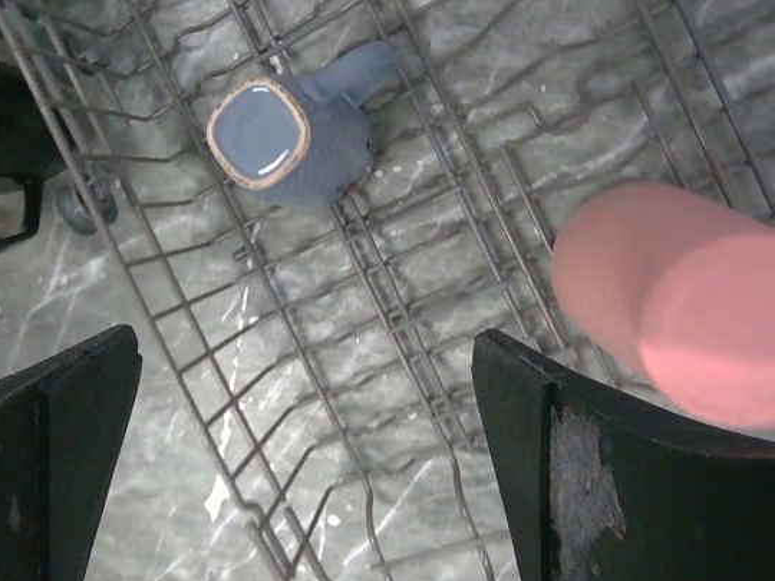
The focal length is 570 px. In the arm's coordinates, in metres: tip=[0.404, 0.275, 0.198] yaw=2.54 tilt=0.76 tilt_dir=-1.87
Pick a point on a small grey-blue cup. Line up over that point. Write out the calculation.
Small grey-blue cup: at (289, 135)
Where the gripper would land: (409, 251)
Error right in the picture ~ -0.039 m
Error up in the picture ~ 0.058 m
Picture right, in the arm's axes = (cos(yaw), sin(yaw)) = (cos(2.54), sin(2.54)) = (-0.824, 0.566)
Picture up, in the arm's axes = (-sin(yaw), cos(yaw)) = (-0.566, -0.824)
Move = error right * picture right + error up * picture up = -0.039 * (-0.824, 0.566) + 0.058 * (-0.566, -0.824) = (-0.001, -0.070) m
Goal = tip + move = (0.404, 0.275) + (-0.001, -0.070) = (0.403, 0.205) m
Distance to move = sqrt((-0.001)**2 + (-0.070)**2) = 0.070 m
Lined up to begin with (within 0.02 m)? 0.070 >= 0.02, so no
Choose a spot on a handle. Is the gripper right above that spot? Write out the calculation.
Handle: at (365, 71)
Where the gripper would land: (409, 251)
Error right in the picture ~ -0.014 m
Error up in the picture ~ 0.089 m
Picture right, in the arm's axes = (cos(yaw), sin(yaw)) = (cos(2.54), sin(2.54)) = (-0.824, 0.566)
Picture up, in the arm's axes = (-sin(yaw), cos(yaw)) = (-0.566, -0.824)
Move = error right * picture right + error up * picture up = -0.014 * (-0.824, 0.566) + 0.089 * (-0.566, -0.824) = (-0.039, -0.081) m
Goal = tip + move = (0.404, 0.275) + (-0.039, -0.081) = (0.365, 0.194) m
Distance to move = sqrt((-0.039)**2 + (-0.081)**2) = 0.090 m
Lined up (within 0.02 m)? 0.090 >= 0.02, so no
